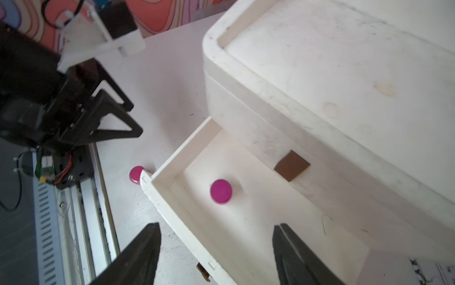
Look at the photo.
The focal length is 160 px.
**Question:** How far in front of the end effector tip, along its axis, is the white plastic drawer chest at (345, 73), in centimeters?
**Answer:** 10.4 centimeters

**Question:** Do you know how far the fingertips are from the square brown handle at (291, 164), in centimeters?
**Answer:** 10.4 centimeters

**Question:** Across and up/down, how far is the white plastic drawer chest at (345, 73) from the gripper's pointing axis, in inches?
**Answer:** 4.7 inches right; 2.9 inches up

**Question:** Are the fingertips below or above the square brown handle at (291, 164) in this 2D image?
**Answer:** below

